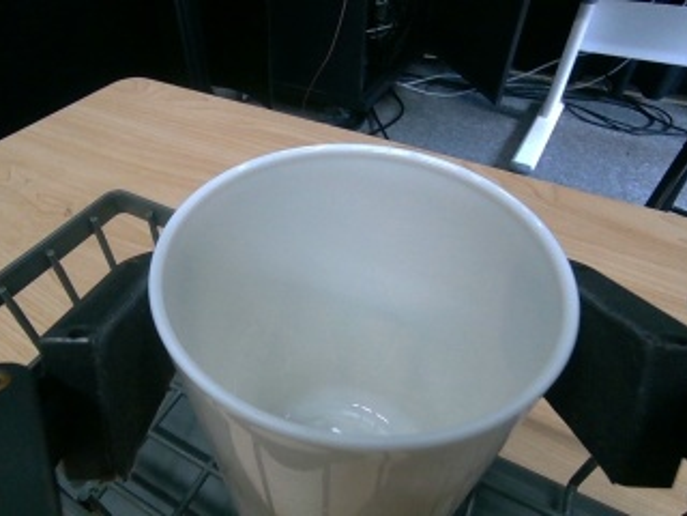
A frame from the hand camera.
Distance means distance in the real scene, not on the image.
Operator: Work out how far the spot at (295, 392) is from the spot at (329, 385).
Robot: 1.1cm
Operator: how far away is the spot at (295, 392) from the camera in this shot
Robot: 13.9cm
Operator: In terms of distance to the camera, which is greater: the spot at (537, 175) or the spot at (329, 385)?
Robot: The spot at (537, 175)
Operator: I'd like to know the distance between the spot at (537, 175) and the spot at (237, 74).
Robot: 93.9cm
Operator: Where along the depth axis is the spot at (159, 362), counting from the camera?
Robot: 8.3cm
Operator: Need depth of the spot at (54, 26) from the camera.
Robot: 102.7cm
Operator: Let me know how far beyond the spot at (535, 192) the spot at (237, 74) sits along the viewing direction.
Robot: 98.2cm
